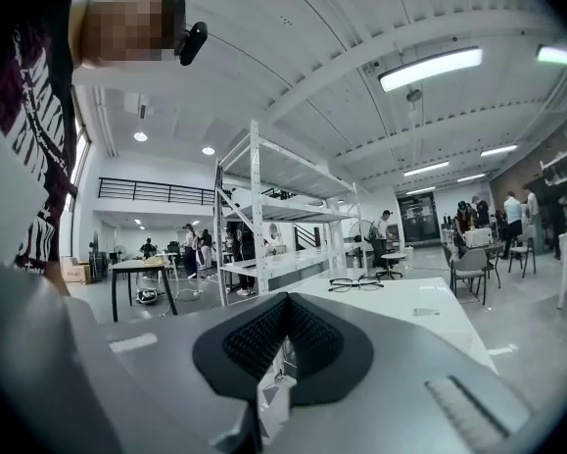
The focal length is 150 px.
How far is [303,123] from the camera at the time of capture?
1962mm

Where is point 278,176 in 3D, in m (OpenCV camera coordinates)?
(-0.054, -0.533, 1.489)

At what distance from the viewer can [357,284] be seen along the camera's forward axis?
36.4 centimetres

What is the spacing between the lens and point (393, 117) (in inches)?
65.60

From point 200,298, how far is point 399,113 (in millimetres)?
4514

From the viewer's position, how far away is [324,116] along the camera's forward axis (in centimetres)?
181.5

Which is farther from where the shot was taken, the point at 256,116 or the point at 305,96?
the point at 256,116

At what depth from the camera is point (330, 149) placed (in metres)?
2.748

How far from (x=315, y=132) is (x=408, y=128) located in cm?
180.3

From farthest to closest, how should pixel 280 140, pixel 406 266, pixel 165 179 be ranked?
pixel 165 179 > pixel 406 266 > pixel 280 140

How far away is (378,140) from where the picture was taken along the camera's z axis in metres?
2.342

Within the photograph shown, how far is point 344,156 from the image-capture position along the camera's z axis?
2916 millimetres

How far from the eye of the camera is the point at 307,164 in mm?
1258

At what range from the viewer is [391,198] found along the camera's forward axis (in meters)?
4.383

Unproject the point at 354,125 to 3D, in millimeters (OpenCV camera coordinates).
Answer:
(1171, -1691, 1975)

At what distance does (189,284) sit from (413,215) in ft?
23.892

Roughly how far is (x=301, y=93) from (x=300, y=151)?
108.0 centimetres

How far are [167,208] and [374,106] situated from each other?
7.084 m

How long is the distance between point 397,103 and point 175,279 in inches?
233.41

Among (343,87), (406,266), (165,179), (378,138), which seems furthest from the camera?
(165,179)

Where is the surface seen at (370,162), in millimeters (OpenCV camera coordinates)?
(2236, -1665, 3236)

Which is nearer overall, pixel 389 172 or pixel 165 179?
pixel 389 172

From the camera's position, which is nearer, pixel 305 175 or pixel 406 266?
pixel 305 175
